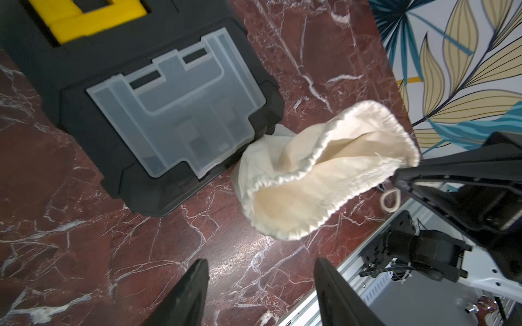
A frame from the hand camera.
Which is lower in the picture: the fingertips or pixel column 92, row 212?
The fingertips.

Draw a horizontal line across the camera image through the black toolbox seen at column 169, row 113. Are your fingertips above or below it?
Below.

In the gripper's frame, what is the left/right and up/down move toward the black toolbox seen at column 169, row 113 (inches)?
Left: 3.2 in, up: 2.0 in.

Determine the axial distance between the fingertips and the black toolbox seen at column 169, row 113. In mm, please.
98 mm.

